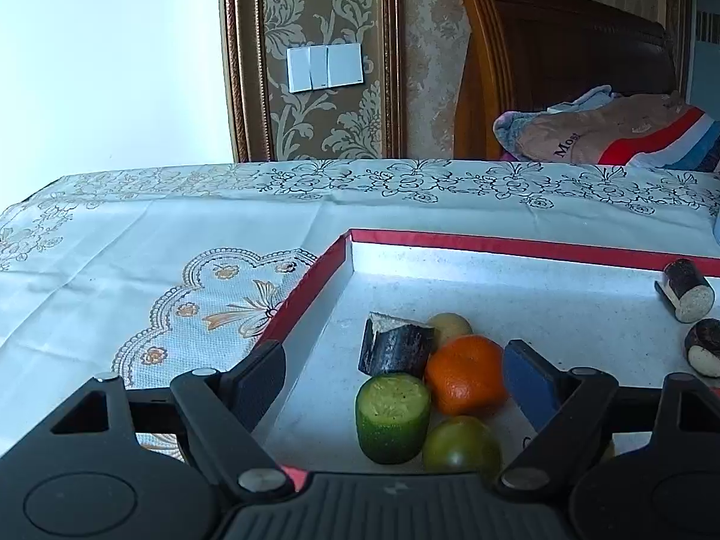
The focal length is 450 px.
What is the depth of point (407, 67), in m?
1.065
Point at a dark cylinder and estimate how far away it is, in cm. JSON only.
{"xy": [688, 298], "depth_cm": 24.9}
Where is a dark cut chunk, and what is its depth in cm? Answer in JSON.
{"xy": [395, 347], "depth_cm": 20.6}
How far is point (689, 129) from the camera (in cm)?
135.7
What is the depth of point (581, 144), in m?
0.970
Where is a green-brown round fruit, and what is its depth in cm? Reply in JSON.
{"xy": [462, 443], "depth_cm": 16.3}
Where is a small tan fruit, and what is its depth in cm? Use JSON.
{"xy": [450, 326], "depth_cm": 24.0}
